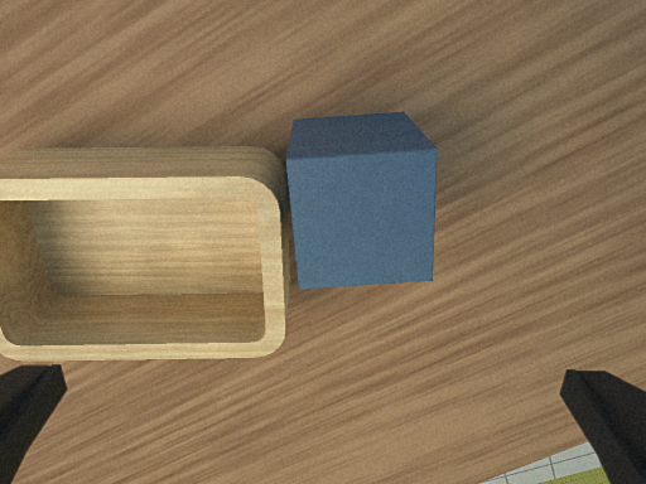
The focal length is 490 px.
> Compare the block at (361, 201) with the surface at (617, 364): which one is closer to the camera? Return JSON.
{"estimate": "block at (361, 201)"}
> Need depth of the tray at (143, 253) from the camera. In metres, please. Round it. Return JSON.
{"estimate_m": 0.20}
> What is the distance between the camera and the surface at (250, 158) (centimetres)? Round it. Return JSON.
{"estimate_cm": 17}
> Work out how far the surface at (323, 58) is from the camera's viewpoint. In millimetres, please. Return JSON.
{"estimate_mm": 170}
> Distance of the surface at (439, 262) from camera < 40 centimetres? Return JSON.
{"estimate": true}
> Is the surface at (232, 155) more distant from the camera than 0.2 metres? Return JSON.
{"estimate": false}
